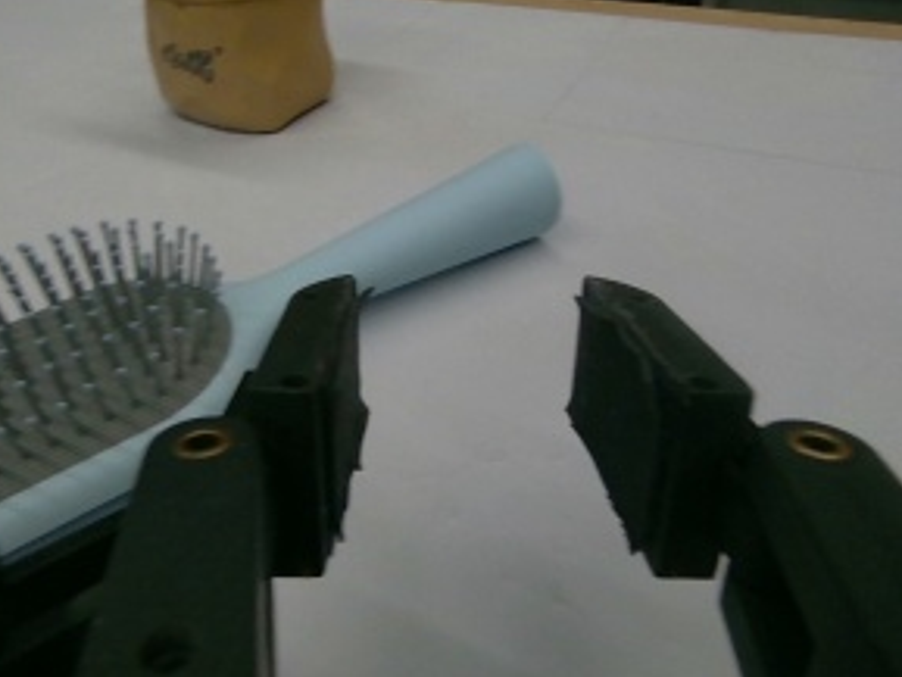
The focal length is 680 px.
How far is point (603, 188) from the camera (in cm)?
25.2
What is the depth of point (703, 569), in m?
0.077
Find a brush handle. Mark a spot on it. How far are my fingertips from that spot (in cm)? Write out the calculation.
Where the fingertips would meet: pixel (467, 354), depth ~ 11.2 cm
Brush handle: pixel (491, 210), depth ~ 21.0 cm
Ahead = object depth - fingertip depth = 21.0 - 11.2 = 9.8 cm
Right of the fingertips ~ 1.5 cm
Down from the fingertips ~ -3.9 cm
Straight-line distance = sqrt(ahead**2 + right**2 + down**2) = sqrt(9.8**2 + 1.5**2 + (-3.9)**2) = 10.7 cm
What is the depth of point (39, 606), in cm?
6.3
